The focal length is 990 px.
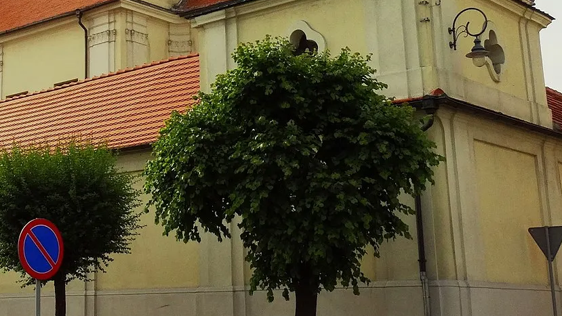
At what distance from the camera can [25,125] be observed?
25.6 metres

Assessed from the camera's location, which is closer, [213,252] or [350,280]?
[350,280]

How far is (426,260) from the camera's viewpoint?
1732cm

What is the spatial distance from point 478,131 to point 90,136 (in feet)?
25.4

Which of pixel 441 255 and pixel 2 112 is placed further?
pixel 2 112

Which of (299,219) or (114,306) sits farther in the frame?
(114,306)

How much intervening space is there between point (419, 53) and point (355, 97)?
3.15 metres

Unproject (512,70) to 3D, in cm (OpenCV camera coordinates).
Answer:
(468, -183, 2117)

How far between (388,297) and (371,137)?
3.77m

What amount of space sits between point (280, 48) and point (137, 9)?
15220 millimetres

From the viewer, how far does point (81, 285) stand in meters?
21.9

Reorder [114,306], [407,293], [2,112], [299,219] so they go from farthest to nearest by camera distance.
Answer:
1. [2,112]
2. [114,306]
3. [407,293]
4. [299,219]

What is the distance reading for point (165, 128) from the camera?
651 inches

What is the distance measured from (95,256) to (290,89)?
18.1 ft

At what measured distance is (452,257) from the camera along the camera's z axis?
57.1 ft

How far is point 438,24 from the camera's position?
60.2 feet

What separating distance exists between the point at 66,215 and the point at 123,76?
294 inches

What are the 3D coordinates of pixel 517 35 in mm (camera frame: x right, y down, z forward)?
(4900, -2609, 21645)

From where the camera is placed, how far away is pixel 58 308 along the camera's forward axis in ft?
58.3

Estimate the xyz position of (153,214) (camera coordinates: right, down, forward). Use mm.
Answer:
(-2714, 1208, 21070)

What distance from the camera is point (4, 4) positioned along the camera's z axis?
35.6m

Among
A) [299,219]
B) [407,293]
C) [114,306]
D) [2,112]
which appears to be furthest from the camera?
[2,112]

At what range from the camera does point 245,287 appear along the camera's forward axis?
1903cm
